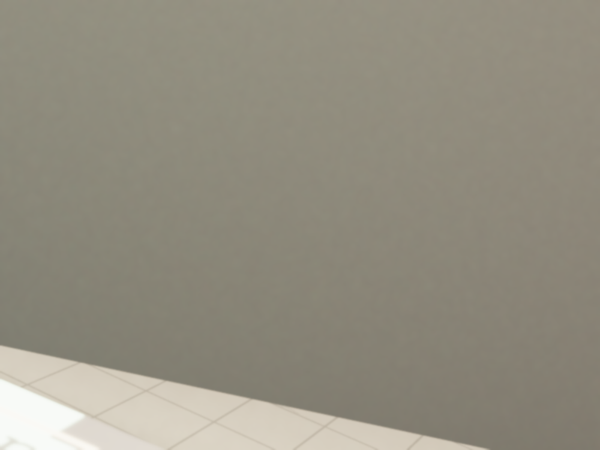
**In this image, is pixel [311, 31] over 40 cm away from the camera? Return JSON.**
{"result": false}

**how far away is pixel [311, 31] from pixel [85, 88]
[cm] Return JSON.**
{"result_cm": 7.4}

**For the log: distance between pixel [394, 392] and pixel [530, 91], in cm? Return JSON.**
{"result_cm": 11.0}

